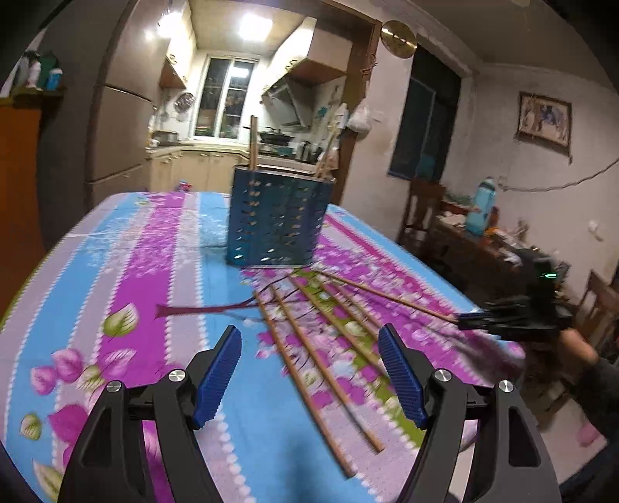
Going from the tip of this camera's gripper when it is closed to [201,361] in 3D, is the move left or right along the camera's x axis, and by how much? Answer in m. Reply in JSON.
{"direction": "left", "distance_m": 0.042}

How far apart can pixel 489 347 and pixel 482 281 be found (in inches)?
32.59

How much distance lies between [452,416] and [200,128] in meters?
3.81

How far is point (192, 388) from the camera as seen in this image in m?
0.07

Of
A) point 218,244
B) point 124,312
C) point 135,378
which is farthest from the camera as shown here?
point 218,244

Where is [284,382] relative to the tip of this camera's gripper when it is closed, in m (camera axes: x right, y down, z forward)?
(-0.020, 0.068, 0.057)

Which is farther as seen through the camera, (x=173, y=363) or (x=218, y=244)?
(x=218, y=244)

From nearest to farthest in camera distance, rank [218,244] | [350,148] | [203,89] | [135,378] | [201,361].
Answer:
[201,361] → [135,378] → [218,244] → [350,148] → [203,89]

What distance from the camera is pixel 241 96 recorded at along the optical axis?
282.8cm

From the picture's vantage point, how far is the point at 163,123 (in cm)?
246.1

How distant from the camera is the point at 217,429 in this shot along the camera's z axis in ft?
0.44

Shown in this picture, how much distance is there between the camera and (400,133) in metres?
1.62

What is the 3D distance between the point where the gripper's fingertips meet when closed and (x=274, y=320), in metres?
0.14

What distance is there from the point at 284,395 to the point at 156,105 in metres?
3.53

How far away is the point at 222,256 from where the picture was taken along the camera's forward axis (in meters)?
0.35

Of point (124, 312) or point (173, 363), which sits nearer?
point (173, 363)

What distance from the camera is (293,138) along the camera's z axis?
2.20 meters

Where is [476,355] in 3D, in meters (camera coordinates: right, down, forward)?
(0.239, 0.131, 0.258)

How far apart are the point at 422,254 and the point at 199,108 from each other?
3436mm

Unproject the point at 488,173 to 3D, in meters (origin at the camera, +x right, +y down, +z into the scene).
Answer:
(1.741, -0.875, 1.696)

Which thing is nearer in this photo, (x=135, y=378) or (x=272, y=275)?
(x=135, y=378)

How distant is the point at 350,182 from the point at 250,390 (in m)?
1.64

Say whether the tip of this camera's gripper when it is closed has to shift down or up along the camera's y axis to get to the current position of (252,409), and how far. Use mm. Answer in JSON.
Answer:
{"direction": "down", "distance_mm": 79}

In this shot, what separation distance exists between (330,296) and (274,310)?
87 mm

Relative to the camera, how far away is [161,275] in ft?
0.90

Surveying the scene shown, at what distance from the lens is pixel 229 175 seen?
9.394 feet

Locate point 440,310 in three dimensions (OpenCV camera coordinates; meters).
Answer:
(0.221, 0.078, 0.350)
